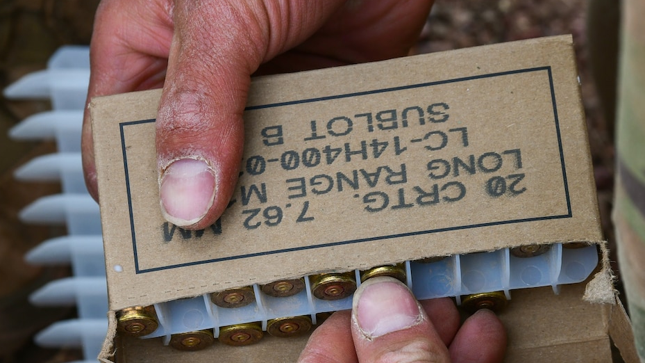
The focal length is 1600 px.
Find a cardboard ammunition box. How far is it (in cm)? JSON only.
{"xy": [350, 217], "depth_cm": 40.6}
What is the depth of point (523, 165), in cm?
40.8
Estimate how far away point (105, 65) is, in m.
0.485
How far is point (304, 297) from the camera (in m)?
0.416
